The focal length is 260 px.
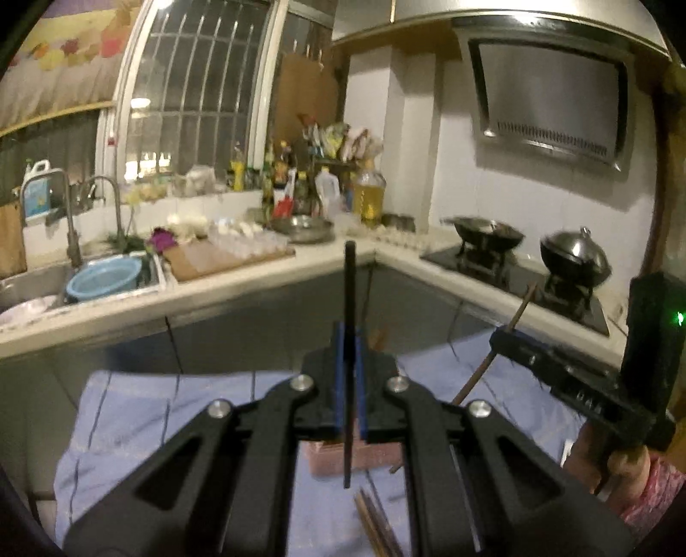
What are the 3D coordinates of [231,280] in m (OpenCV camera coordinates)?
(-0.297, 0.024, 0.634)

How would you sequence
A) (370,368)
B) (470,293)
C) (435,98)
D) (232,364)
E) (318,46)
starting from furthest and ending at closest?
(318,46) → (435,98) → (470,293) → (232,364) → (370,368)

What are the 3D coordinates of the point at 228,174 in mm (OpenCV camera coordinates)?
(-550, -448, 1079)

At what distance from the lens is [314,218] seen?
3.585ft

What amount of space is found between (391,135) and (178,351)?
1300 millimetres

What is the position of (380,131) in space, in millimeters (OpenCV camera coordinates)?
(164, -698, 1187)

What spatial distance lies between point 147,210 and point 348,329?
3.491ft

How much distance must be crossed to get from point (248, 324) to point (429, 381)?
496mm

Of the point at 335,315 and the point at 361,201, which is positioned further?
the point at 361,201

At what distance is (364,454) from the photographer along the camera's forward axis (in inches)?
11.53

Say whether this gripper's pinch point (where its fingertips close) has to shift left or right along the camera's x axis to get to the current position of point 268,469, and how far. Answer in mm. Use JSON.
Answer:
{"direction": "left", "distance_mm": 18}

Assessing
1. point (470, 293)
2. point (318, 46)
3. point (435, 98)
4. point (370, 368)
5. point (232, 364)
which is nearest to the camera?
point (370, 368)

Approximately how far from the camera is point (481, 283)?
2.584 feet

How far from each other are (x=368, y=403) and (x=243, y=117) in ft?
4.860

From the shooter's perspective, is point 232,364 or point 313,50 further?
point 313,50

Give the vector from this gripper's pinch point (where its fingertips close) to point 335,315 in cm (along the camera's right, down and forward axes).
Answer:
(-4.3, 12.8, 83.6)

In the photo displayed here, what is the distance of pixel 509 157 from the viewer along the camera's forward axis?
100.0 centimetres

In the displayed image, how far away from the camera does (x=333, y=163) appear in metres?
1.181

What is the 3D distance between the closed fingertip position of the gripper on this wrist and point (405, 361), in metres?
0.507

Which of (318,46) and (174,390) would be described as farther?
(318,46)

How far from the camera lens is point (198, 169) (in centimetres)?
92.1

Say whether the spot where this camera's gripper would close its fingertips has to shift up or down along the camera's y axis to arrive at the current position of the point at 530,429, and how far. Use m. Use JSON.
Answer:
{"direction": "down", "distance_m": 0.294}

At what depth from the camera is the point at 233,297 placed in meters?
0.631

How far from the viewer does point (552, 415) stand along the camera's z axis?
1.300 feet

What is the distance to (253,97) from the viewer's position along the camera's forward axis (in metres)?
1.032

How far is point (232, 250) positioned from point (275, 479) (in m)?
0.795

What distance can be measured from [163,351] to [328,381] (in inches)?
25.69
